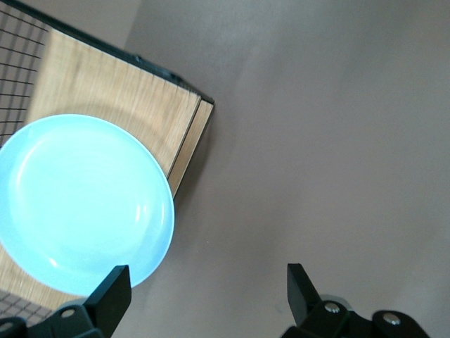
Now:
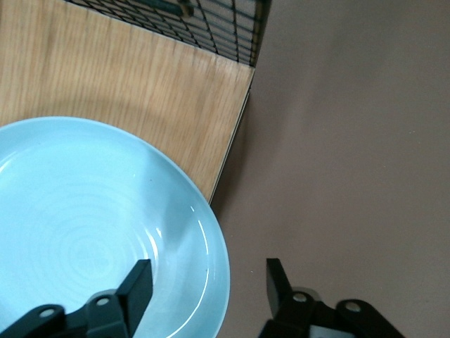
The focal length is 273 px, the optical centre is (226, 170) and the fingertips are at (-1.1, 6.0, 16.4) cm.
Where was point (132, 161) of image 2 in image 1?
[120, 145]
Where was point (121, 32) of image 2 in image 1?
[121, 67]
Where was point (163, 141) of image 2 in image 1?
[141, 134]
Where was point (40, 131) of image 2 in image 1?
[65, 122]
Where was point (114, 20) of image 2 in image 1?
[118, 59]
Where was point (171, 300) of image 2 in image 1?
[141, 238]
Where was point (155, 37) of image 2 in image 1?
[141, 72]
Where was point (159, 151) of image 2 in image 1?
[138, 140]
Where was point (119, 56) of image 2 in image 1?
[119, 81]
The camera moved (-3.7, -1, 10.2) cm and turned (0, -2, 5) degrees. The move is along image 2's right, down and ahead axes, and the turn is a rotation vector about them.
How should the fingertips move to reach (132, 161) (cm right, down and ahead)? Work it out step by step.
Same point in image 1: (120, 145)
Lens distortion: small
Corrected for the turn = (120, 145) rotated by (0, 2, -5) degrees = (129, 154)
Shift in y = 154 - 161 = -7 px, too small to triangulate
Depth by eye ≈ 15.1 cm
Right of the camera = (x - centre x) · depth / focal length = (132 - 226) · 15.1 / 273 = -5.2 cm
Down from the camera = (y - centre y) · depth / focal length = (161 - 170) · 15.1 / 273 = -0.5 cm
Offset = (right, down, depth) - fingertips = (-5.2, -0.5, 15.1) - (-1.1, 6.0, 16.4) = (-4.1, -6.5, -1.3) cm
Between the fingers? no
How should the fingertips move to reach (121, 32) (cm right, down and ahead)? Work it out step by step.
Same point in image 1: (121, 67)
Lens distortion: small
Corrected for the turn = (121, 67) rotated by (0, 2, -5) degrees = (123, 77)
Shift in y = 77 - 32 = 45 px
Pixels from centre = 77 - 170 = -93 px
Depth = (focal length · move down - pixels from centre · move ahead) / shift = (273 · (-1) - (-93) · 10.2) / 45 = (-273 - (-948.6)) / 45 = 675.6 / 45 = 15.0 cm
Right of the camera ≈ -5.9 cm
Down from the camera ≈ -7.7 cm
Offset = (right, down, depth) - fingertips = (-5.9, -7.7, 15.0) - (-1.1, 6.0, 16.4) = (-4.8, -13.7, -1.4) cm
Between the fingers? no
